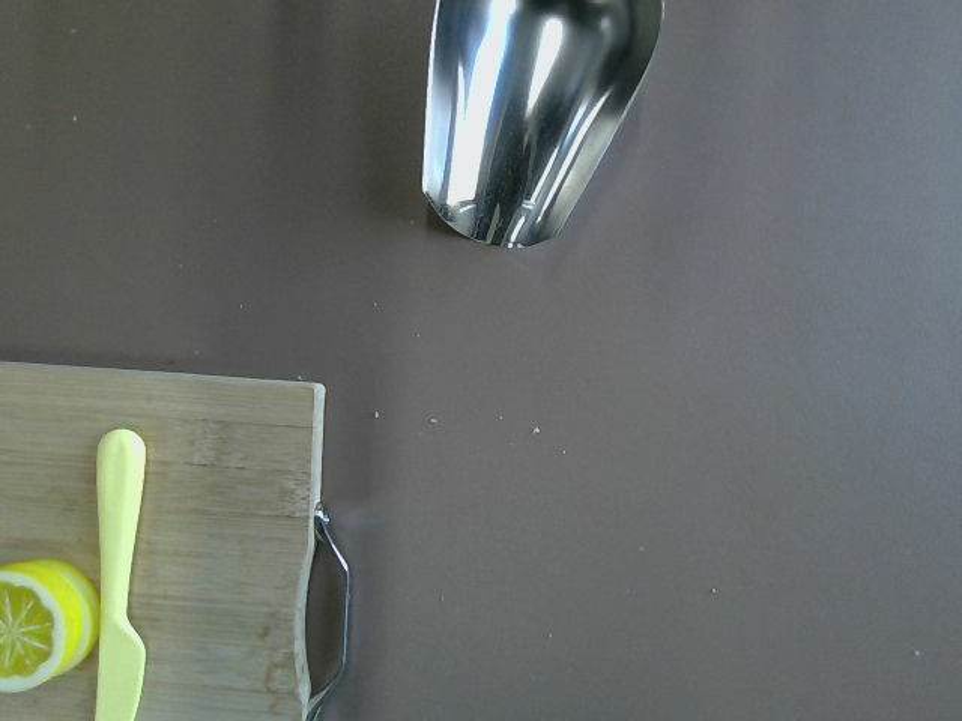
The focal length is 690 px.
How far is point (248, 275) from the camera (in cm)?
34.9
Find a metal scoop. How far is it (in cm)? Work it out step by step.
Location: (532, 78)
Endpoints: (426, 115), (618, 125)
Apparent span = √((618 − 426)² + (125 − 115)²) = 192 px
Physical span ≈ 8.7 cm
Depth = focal length × physical span ÷ apparent span = 690 × 8.7 ÷ 192 = 31.3 cm
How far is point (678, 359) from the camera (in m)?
0.346
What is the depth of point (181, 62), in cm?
34.3
